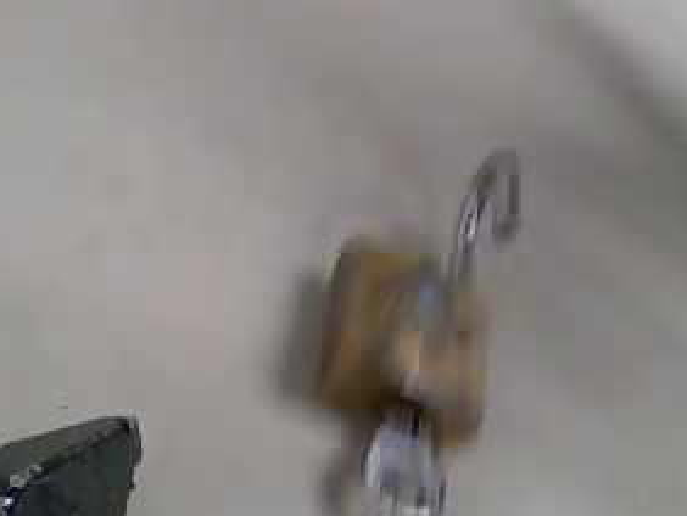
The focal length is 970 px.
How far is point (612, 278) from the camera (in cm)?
17.0
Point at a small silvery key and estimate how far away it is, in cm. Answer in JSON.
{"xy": [393, 478], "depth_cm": 11.5}
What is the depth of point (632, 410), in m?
0.15
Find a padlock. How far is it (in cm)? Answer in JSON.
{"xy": [403, 334], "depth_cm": 12.0}
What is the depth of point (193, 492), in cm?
10.4
